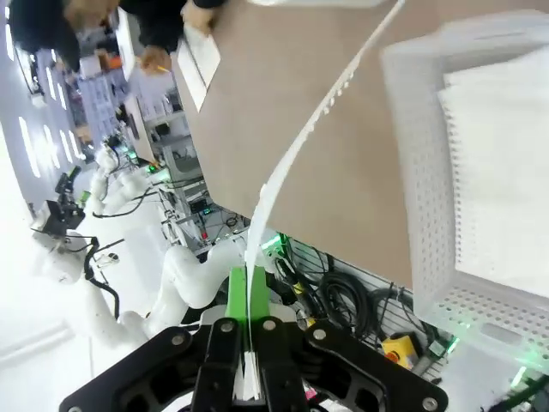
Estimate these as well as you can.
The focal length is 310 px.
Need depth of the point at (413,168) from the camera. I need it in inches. Its depth is about 10.5 in.
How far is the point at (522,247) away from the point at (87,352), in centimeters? My estimate is 474.8 cm.
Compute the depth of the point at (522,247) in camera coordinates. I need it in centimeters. Depth: 24.0 cm.
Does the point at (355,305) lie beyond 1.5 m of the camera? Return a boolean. false
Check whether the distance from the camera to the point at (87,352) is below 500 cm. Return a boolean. true
